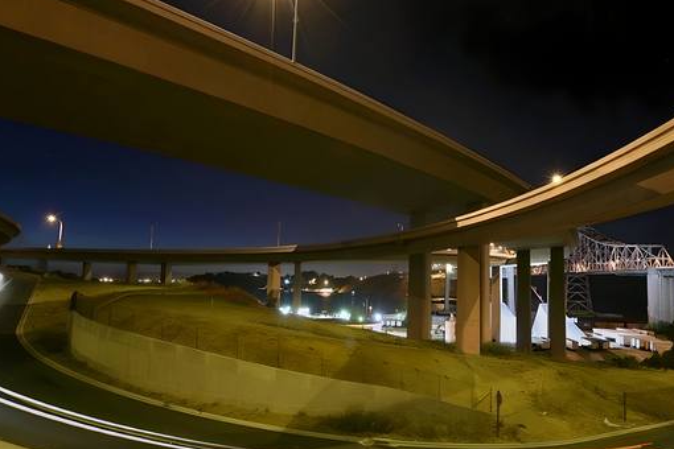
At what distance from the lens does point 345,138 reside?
22352mm

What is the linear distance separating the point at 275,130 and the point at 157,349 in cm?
1223

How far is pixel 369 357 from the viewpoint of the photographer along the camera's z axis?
27.7 m

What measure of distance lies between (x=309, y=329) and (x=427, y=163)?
17074 mm

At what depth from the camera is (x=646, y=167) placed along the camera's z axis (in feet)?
59.0

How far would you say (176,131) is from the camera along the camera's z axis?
21.9 meters

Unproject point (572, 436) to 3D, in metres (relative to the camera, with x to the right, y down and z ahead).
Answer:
(10.09, 9.06, 20.47)

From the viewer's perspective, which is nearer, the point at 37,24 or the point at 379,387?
the point at 37,24

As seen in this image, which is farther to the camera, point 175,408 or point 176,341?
point 176,341

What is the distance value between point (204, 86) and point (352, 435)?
46.1ft

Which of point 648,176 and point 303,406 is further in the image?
point 303,406

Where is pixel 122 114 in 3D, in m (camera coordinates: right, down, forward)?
(-7.98, -4.17, 20.04)

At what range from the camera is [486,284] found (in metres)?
42.1

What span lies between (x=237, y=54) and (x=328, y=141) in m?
6.26

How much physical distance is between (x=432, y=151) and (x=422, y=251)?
56.2 ft

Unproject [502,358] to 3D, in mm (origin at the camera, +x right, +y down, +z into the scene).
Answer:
(12553, 10095, 36689)

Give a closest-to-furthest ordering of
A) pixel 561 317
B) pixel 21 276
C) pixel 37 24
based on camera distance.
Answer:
pixel 37 24, pixel 561 317, pixel 21 276

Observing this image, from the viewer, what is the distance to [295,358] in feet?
85.8

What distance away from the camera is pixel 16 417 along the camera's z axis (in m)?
19.5

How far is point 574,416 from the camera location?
23184mm

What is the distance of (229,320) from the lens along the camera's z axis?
36.1 meters

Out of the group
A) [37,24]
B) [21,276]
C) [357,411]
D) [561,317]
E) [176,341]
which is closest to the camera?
[37,24]

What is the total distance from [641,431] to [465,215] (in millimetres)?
16078
